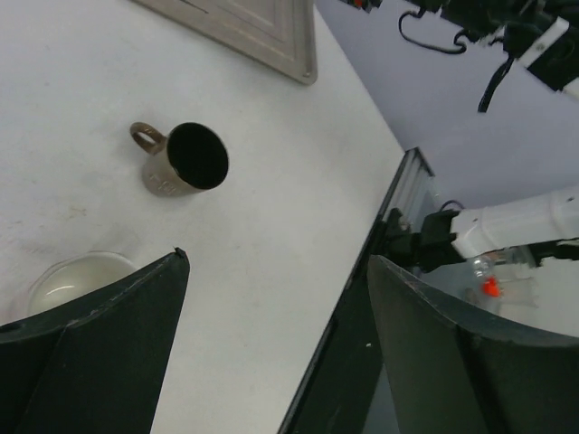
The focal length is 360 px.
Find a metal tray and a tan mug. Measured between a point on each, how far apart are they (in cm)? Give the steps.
Metal tray: at (270, 31), depth ≈ 56.5 cm
Tan mug: at (187, 163), depth ≈ 34.1 cm
Offset across the image ≈ 25.7 cm
Depth offset = 56.5 - 34.1 = 22.4 cm
Straight-line distance = √(offset across the image² + depth offset²) = √(25.7² + 22.4²) = 34.1 cm
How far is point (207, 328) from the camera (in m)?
0.41
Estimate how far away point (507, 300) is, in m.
1.05
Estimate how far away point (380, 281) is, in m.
0.13
